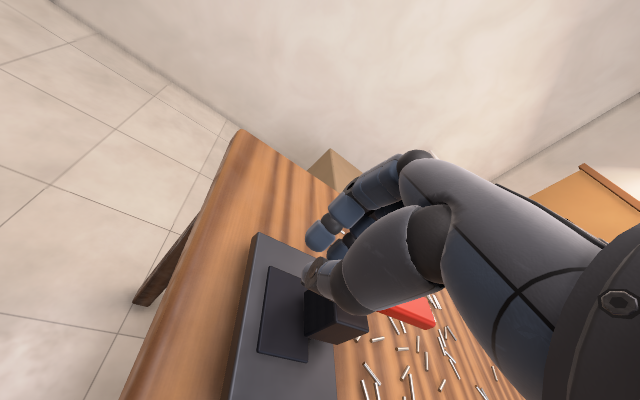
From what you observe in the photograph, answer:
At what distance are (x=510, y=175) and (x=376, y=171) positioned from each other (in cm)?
268.9

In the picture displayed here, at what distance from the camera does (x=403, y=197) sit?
96 millimetres

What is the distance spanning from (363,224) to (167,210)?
3.821 feet

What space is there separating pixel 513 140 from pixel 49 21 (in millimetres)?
3085

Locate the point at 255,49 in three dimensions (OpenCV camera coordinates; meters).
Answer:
(-0.394, -0.920, 1.506)

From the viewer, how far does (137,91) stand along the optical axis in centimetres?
136.3

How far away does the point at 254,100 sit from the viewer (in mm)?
1716

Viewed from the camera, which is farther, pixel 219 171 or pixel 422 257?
pixel 219 171

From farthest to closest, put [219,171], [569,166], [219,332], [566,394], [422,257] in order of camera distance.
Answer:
[569,166] → [219,171] → [219,332] → [422,257] → [566,394]

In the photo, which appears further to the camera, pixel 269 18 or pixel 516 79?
pixel 516 79

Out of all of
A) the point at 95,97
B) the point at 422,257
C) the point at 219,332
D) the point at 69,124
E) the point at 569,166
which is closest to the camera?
the point at 422,257

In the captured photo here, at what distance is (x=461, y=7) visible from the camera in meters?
1.409

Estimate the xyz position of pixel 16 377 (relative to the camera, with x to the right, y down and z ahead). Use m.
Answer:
(-0.719, 0.421, 0.584)

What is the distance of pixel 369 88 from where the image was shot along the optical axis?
1.695 metres

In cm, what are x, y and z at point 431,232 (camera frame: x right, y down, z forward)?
(3.0, 0.9, 6.6)

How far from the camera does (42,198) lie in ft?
2.658

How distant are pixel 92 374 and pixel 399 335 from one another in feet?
2.697

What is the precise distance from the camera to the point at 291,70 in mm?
1595

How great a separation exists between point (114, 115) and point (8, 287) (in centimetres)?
83.7

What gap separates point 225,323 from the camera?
0.834 ft

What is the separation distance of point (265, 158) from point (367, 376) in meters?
0.394

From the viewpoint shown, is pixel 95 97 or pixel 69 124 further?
pixel 95 97

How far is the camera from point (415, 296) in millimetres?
75
